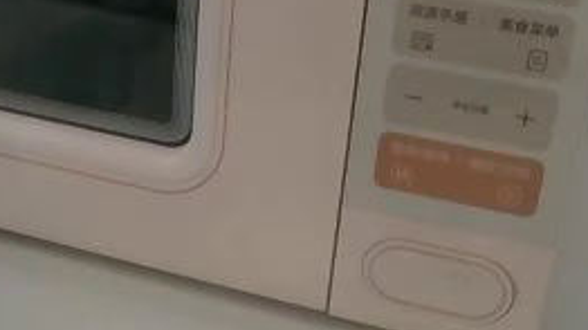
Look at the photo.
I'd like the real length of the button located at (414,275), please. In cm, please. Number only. 5.5
